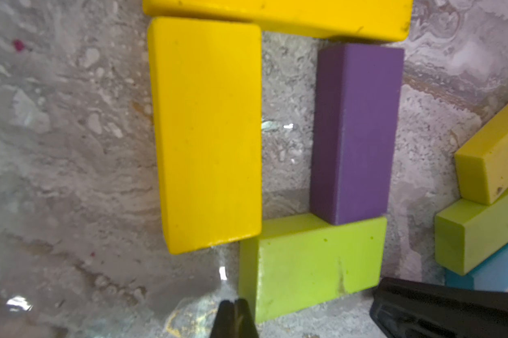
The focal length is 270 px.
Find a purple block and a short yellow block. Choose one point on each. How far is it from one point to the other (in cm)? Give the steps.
Purple block: at (360, 71), depth ≈ 9.3 cm
Short yellow block: at (205, 55), depth ≈ 7.3 cm
Difference across the image ≈ 5.1 cm
Depth difference = 9.3 − 7.3 = 2.0 cm
Straight-line distance = √(difference across the image² + depth difference²) = √(5.1² + 2.0²) = 5.5 cm
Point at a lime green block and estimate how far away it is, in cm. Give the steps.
Location: (308, 261)
Opposite edges: (299, 215), (326, 300)
Apparent span = √((326 − 299)² + (300 − 215)²) = 89 px
Real span ≈ 3.3 cm
Depth = focal length × real span / apparent span = 270 × 3.3 / 89 = 10.0 cm
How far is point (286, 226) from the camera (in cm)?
10.1
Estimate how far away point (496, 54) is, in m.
0.146
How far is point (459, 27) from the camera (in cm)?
13.1
